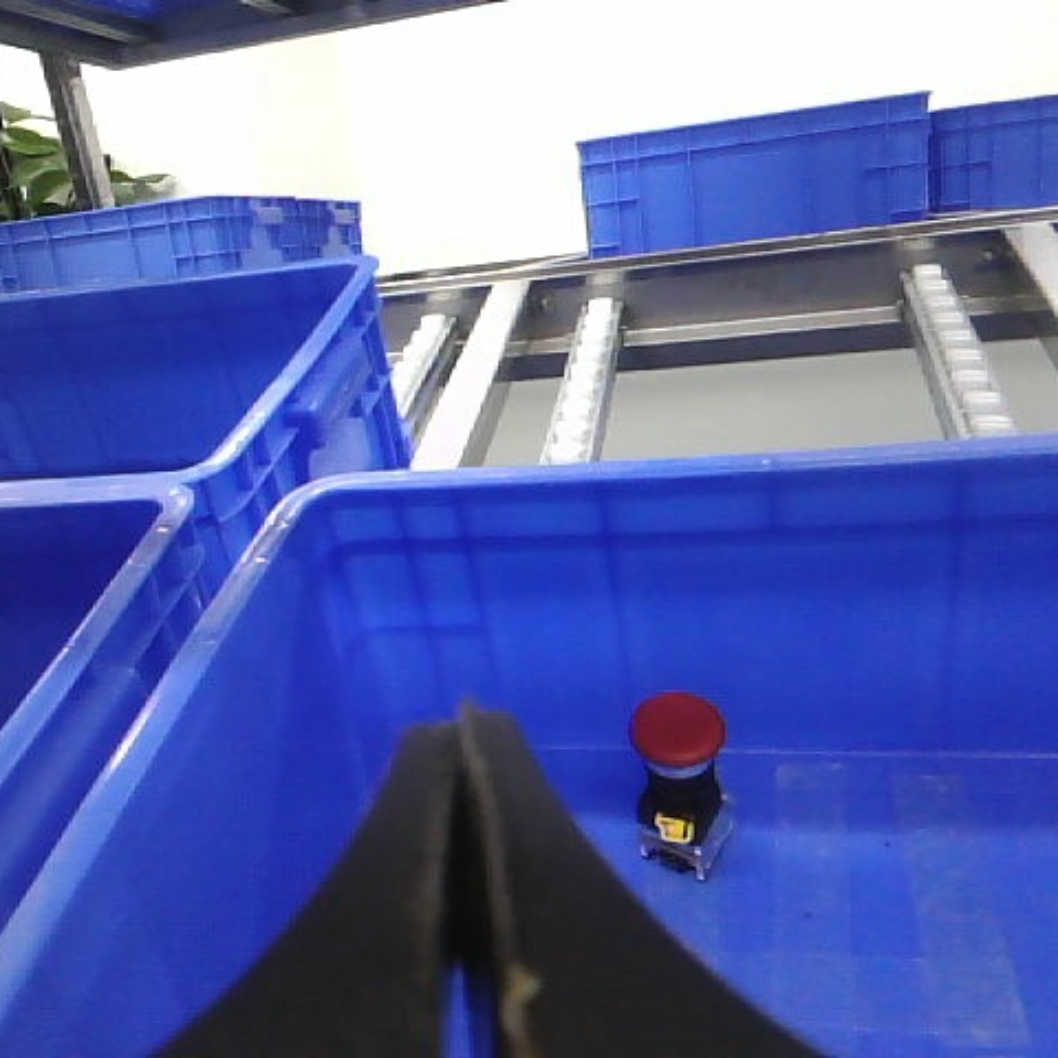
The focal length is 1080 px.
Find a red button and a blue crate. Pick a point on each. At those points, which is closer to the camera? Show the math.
Red button: pixel (677, 726), depth ≈ 43.8 cm
Blue crate: pixel (825, 166), depth ≈ 130.1 cm
Depths: 43.8 < 130.1
Answer: red button
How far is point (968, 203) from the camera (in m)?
1.505
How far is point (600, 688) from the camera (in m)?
0.513
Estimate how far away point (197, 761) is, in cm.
38.1
